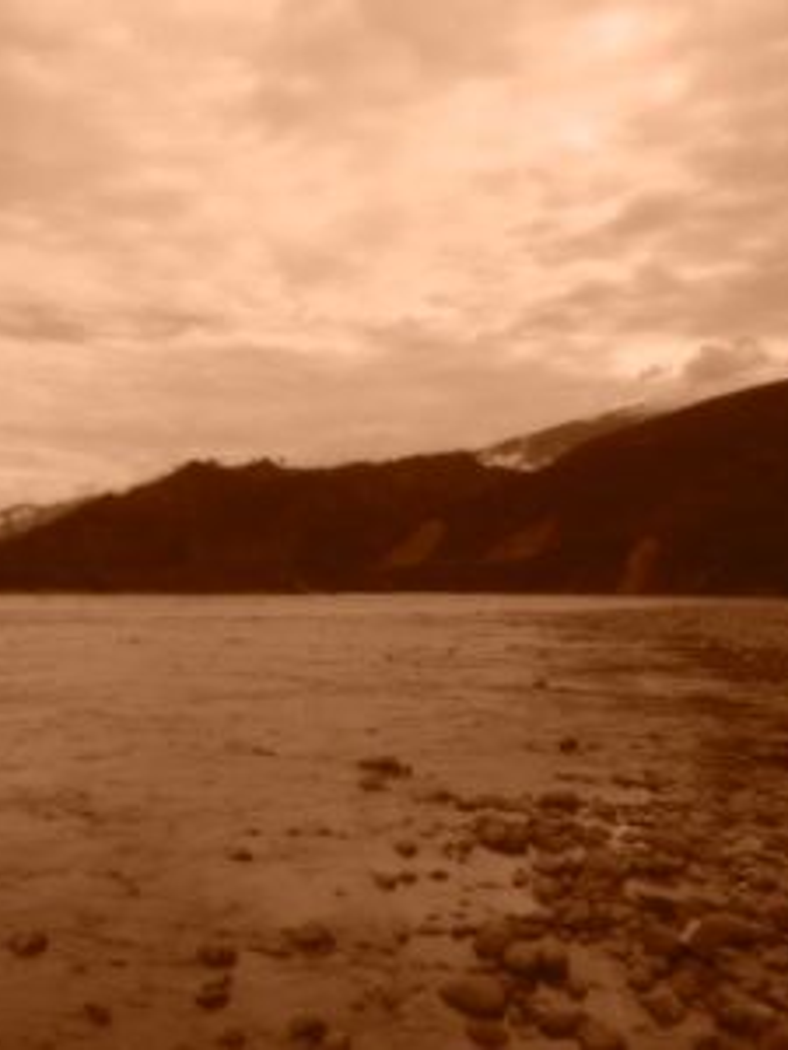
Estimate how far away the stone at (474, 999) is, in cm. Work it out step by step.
Endpoints: (440, 995), (508, 995)
True size ~ 20.5 cm
Apparent size = 508 - 440 = 68 px
Focal length ~ 1010 px
Depth = focal length * true size / apparent size = 1010 * 20.5 / 68 = 304.5 cm
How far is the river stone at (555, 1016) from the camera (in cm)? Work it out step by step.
Endpoints: (526, 1014), (585, 1014)
True size ~ 17.1 cm
Apparent size = 585 - 526 = 59 px
Depth = focal length * true size / apparent size = 1010 * 17.1 / 59 = 292.7 cm
